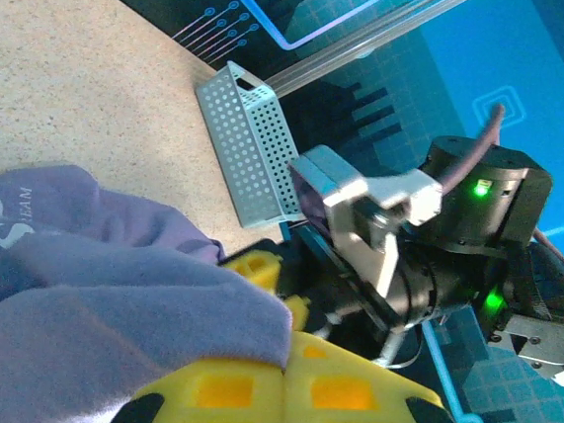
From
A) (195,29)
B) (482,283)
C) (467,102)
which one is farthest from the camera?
(467,102)

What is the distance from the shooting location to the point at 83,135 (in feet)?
1.359

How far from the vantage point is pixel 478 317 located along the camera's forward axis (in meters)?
0.266

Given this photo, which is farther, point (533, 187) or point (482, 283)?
point (482, 283)

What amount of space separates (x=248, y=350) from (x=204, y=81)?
2.401ft

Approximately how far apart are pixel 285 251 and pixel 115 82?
15.33 inches

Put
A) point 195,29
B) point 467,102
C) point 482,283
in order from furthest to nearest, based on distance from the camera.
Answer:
point 467,102 > point 195,29 > point 482,283

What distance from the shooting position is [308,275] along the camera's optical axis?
9.30 inches

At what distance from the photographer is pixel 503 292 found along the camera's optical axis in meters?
0.246

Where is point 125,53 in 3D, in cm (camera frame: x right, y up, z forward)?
(-22.2, 22.4, 54.0)

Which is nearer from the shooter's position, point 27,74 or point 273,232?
point 27,74

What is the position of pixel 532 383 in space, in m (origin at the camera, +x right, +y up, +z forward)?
(0.431, -0.296, 0.657)

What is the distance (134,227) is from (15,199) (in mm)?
112

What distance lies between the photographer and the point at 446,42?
77.2cm

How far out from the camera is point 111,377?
0.344ft

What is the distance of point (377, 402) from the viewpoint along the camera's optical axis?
0.063 meters

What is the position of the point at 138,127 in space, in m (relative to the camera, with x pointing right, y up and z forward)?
(-0.190, 0.111, 0.507)

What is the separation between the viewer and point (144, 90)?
55.0 centimetres

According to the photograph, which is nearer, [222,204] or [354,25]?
[222,204]

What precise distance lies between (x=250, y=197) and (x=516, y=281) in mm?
458

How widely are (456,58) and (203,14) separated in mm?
495

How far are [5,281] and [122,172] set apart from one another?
0.230 metres

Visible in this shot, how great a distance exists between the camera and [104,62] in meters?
0.489
